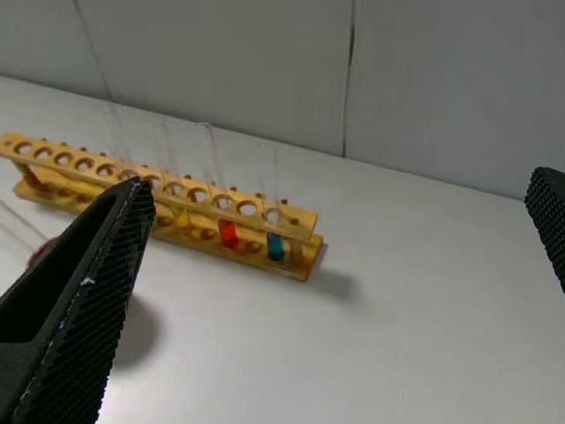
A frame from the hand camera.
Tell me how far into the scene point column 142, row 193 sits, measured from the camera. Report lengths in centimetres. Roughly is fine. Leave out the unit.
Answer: 12
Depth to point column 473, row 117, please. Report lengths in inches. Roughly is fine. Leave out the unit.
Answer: 23
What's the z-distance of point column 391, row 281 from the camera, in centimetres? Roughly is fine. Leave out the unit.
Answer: 58
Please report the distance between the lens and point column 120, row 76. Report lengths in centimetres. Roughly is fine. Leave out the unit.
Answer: 77
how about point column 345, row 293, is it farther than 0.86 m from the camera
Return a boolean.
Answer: False
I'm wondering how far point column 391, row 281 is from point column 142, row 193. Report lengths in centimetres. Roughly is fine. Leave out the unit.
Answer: 49
